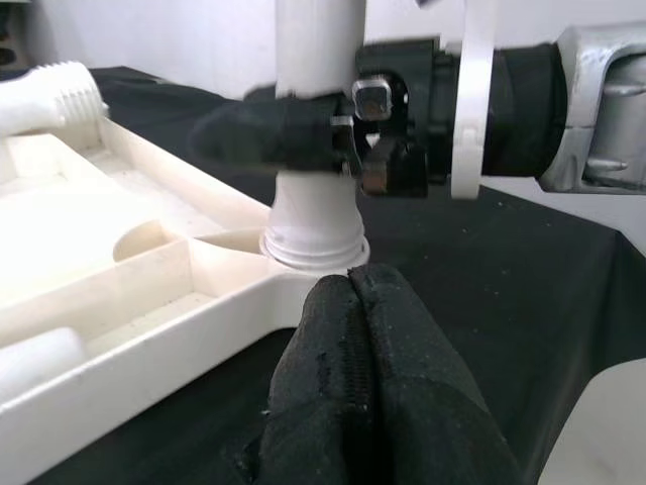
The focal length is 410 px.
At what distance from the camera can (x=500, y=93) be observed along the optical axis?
0.13 metres

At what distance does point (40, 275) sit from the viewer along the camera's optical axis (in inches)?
8.97

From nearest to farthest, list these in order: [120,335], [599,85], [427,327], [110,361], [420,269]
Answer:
1. [427,327]
2. [599,85]
3. [110,361]
4. [120,335]
5. [420,269]

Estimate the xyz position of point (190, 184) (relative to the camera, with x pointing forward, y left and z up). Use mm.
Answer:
(307, 98, 47)

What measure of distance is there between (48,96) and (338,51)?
30.0 cm

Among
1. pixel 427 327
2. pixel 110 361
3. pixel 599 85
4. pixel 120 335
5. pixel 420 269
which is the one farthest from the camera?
pixel 420 269

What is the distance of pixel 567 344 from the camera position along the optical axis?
23.5 cm

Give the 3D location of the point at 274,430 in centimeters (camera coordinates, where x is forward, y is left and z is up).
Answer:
(6.1, 0.7, -2.7)

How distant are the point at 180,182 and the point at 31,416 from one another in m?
0.20

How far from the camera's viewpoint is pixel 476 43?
129mm

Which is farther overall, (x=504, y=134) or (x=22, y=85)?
(x=22, y=85)

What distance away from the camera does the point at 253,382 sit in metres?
0.19

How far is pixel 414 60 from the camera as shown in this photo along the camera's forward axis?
0.14 meters

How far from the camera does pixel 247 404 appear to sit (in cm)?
18.2

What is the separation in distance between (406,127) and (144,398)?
0.15 m

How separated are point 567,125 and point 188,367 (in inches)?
6.98

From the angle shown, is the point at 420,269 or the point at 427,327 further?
the point at 420,269

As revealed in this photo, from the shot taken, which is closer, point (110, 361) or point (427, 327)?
point (427, 327)

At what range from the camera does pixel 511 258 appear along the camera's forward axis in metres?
0.31

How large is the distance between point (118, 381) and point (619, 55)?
0.683 ft

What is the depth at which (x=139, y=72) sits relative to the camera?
76.7 centimetres

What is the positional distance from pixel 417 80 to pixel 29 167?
33.3 centimetres

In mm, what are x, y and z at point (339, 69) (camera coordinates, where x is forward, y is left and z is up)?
(161, -7, 70)
